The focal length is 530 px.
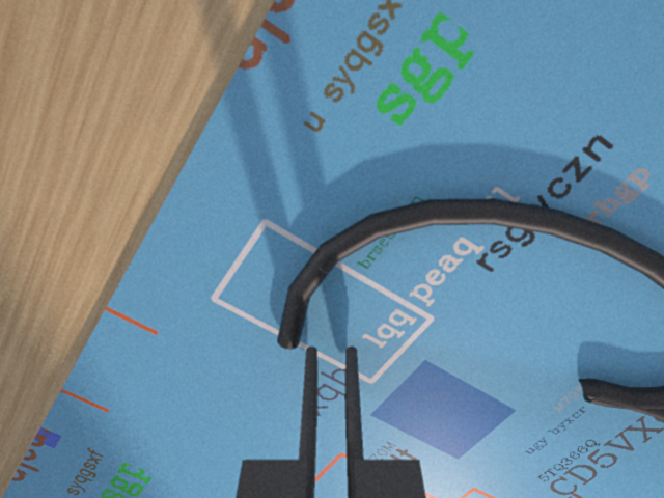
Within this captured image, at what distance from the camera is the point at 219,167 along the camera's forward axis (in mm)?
133

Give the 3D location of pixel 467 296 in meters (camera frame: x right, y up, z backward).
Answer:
(0.038, -0.013, -0.149)

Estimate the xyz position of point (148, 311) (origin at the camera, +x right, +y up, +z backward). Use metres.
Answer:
(-0.054, -0.018, -0.156)

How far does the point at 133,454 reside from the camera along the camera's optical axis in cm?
18.8

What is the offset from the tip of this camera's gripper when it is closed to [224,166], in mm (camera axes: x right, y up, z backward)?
(-27, 57, 25)

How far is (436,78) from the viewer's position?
0.393ft

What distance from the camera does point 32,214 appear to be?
0.14 meters

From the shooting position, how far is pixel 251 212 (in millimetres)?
138

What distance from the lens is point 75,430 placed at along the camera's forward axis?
182mm

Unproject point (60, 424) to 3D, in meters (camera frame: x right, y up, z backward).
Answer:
(-0.092, -0.060, -0.181)

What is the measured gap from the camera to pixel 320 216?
0.14m

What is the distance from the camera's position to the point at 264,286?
0.15 m

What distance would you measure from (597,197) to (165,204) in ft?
0.36

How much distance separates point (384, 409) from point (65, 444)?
11.2 centimetres

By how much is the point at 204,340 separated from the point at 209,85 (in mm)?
76

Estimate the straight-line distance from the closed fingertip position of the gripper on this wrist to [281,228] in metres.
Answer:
0.05

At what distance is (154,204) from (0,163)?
3.9 cm

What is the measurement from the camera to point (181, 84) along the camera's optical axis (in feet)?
0.41

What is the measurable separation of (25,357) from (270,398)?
0.08 metres

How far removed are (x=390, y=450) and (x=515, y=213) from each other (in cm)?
9.8
